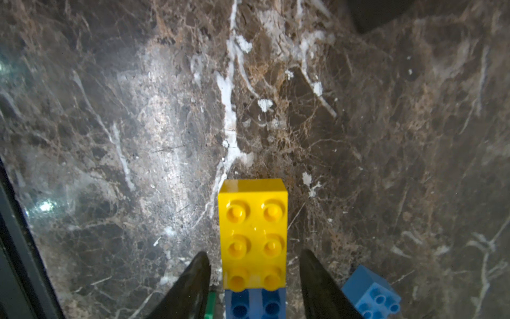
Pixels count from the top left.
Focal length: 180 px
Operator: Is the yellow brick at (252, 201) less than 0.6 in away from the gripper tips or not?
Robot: No.
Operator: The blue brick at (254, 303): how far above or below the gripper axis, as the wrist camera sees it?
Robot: Down by 0.5 in.
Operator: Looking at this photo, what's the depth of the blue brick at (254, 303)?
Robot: Roughly 3.5 in.
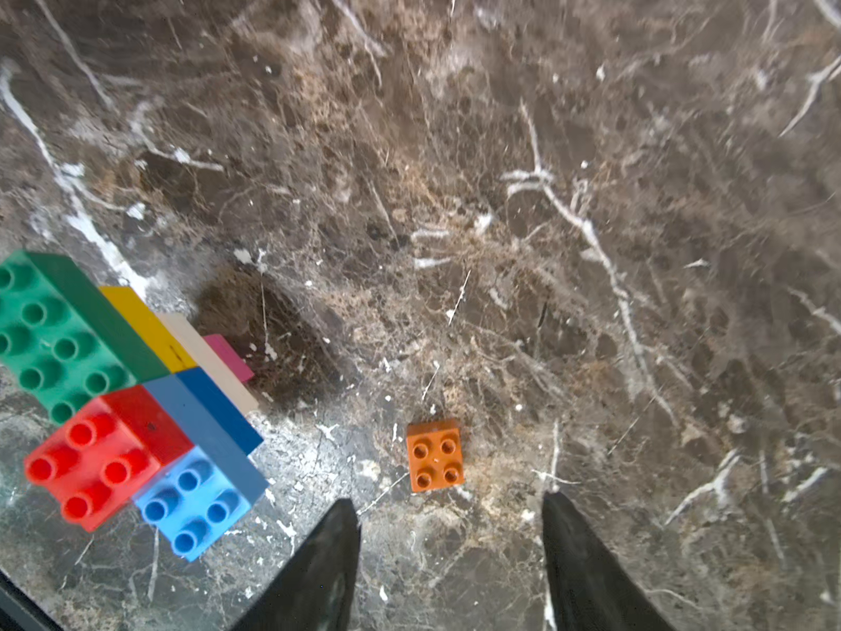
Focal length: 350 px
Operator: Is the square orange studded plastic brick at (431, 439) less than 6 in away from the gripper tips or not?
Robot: Yes.
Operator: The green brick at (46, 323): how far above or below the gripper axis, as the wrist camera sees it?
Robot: Up by 1.1 in.
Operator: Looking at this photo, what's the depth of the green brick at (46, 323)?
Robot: Roughly 5.2 in.
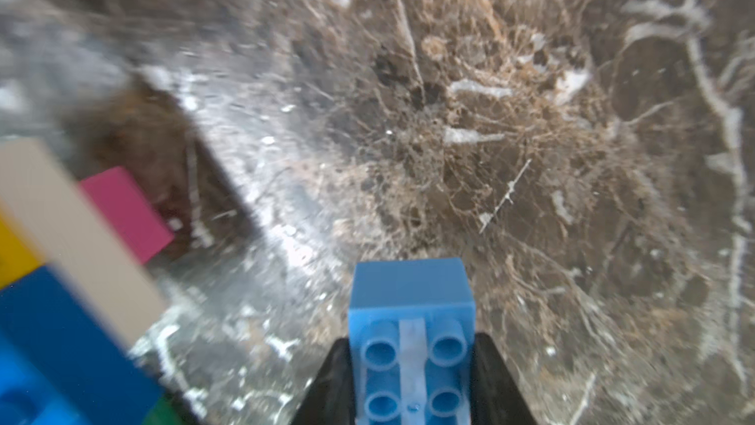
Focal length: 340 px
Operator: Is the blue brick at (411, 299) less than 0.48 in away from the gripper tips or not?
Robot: No.
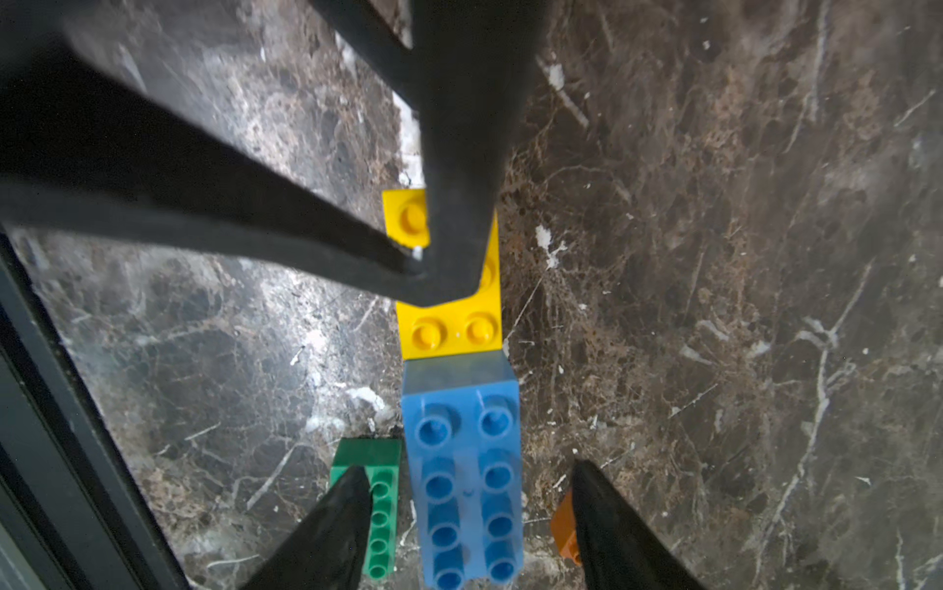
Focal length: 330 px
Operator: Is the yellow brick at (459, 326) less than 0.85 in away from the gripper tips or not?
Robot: No.
